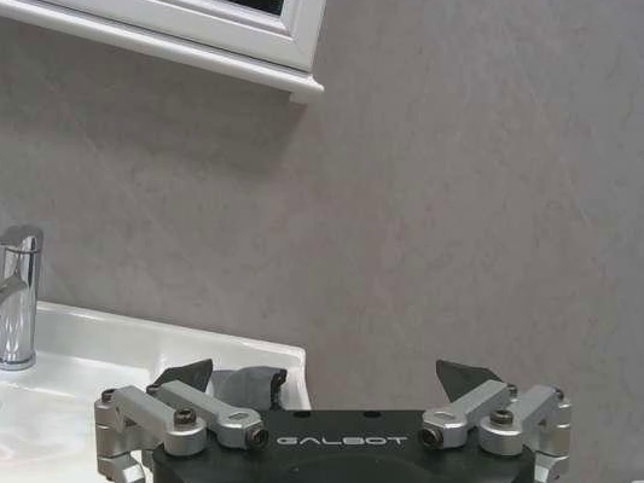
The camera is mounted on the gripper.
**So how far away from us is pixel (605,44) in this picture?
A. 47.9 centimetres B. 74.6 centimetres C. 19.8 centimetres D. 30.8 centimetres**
B

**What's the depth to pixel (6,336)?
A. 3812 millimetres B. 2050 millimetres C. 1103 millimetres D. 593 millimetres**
D

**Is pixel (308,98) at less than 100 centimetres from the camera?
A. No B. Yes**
B

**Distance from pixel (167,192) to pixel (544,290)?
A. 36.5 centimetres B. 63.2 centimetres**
B

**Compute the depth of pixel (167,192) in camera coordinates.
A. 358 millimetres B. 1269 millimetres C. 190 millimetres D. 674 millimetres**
D

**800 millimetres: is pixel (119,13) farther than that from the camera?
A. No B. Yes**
A

